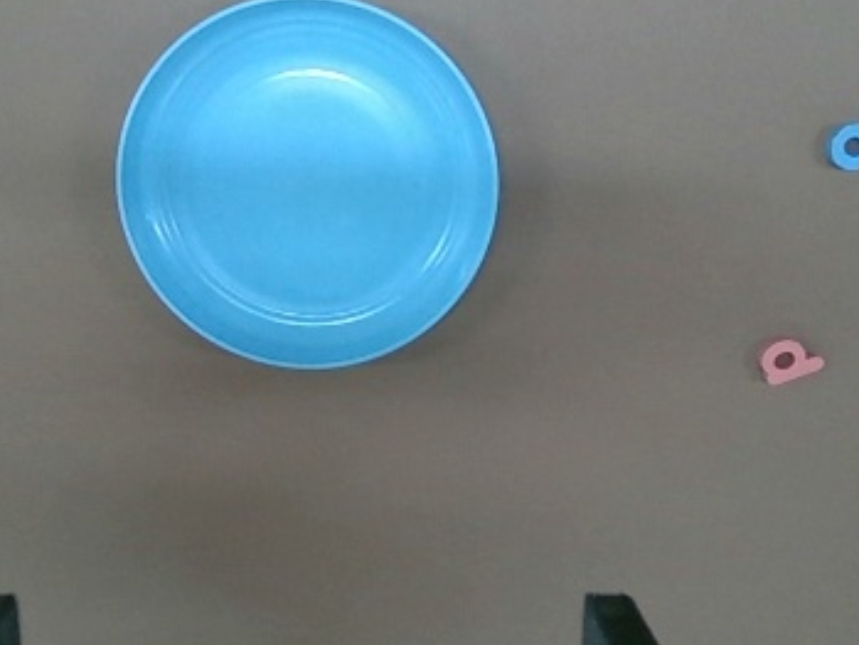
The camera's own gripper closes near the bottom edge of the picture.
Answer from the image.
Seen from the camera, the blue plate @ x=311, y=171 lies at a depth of 0.51 m.
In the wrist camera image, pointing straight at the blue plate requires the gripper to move up.
